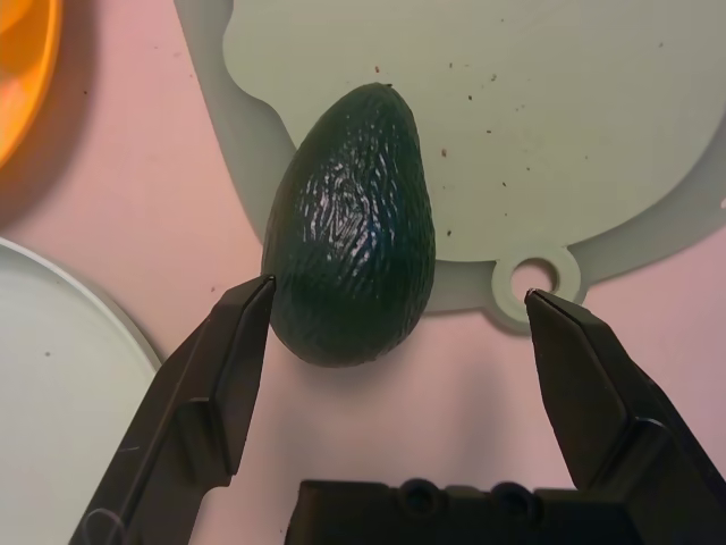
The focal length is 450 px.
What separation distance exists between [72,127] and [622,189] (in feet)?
0.740

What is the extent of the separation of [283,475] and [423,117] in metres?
0.174

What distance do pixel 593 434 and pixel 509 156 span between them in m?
0.116

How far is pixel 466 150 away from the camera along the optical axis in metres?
0.174

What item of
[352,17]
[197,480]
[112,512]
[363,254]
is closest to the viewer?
[112,512]

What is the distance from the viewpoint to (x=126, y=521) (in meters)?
0.061

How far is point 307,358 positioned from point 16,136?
0.143m

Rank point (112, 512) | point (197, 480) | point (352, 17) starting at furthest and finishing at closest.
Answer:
point (352, 17), point (197, 480), point (112, 512)

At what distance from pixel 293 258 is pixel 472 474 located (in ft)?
0.465

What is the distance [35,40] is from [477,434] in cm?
24.0

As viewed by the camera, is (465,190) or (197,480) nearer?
(197,480)

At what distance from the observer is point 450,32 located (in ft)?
0.544

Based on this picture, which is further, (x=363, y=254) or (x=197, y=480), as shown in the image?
(x=363, y=254)

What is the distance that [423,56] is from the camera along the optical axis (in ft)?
0.552

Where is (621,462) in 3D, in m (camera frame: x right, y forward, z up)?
(0.047, 0.081, -0.034)

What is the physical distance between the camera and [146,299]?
20.3cm

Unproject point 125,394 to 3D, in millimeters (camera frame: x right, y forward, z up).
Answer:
(-110, 206, -56)

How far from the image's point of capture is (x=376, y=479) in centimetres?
21.0

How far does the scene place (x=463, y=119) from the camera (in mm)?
172

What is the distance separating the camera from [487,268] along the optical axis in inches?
7.23

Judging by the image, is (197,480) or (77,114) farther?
(77,114)

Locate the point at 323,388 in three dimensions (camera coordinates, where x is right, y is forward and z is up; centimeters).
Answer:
(-1.8, 20.3, -5.2)

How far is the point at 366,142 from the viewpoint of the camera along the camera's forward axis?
4.99 inches
